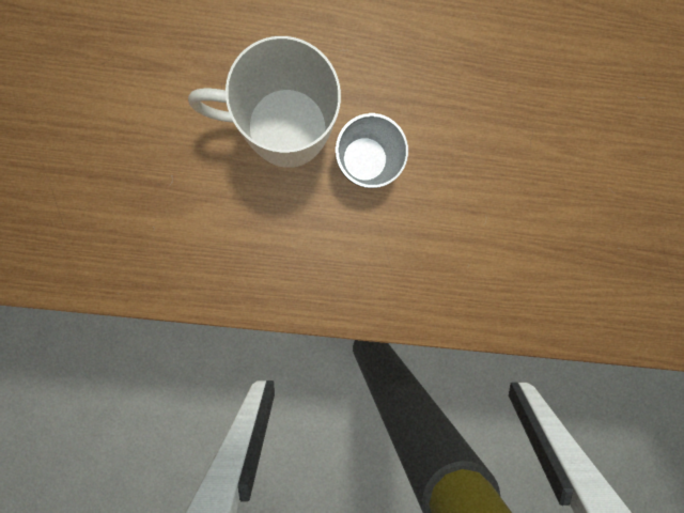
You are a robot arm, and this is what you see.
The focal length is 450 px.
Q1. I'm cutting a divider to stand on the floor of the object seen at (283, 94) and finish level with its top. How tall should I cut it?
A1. 115 millimeters

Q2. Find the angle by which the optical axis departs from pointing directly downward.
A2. 6°

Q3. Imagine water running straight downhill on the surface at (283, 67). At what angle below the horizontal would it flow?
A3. 88°

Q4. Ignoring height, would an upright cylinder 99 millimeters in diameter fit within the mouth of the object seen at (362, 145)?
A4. no

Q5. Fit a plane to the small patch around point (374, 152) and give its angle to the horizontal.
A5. 0°

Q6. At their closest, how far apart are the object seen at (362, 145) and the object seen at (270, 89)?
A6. 9 millimeters

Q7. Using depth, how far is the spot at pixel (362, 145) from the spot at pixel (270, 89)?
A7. 111 millimeters

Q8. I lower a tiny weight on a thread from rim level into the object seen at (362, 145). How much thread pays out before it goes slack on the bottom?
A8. 49 millimeters

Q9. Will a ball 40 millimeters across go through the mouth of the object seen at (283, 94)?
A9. yes

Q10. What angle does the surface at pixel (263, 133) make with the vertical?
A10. 90°

